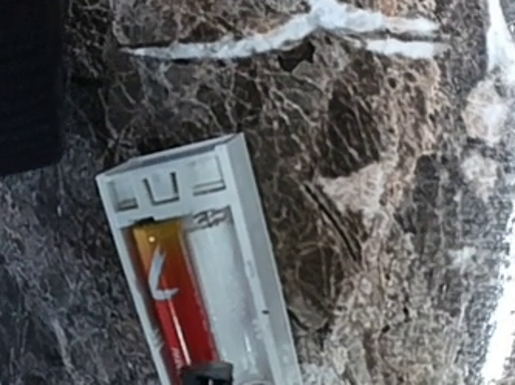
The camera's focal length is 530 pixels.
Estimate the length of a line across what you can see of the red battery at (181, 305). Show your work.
Physical size ≈ 1.1 cm
Edge pixels: (155, 312), (201, 300)
Apparent size = sqrt((201 - 155)^2 + (312 - 300)^2) = 48 px
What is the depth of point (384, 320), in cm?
12.5
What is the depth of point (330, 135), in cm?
11.5
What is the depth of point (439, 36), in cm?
10.2
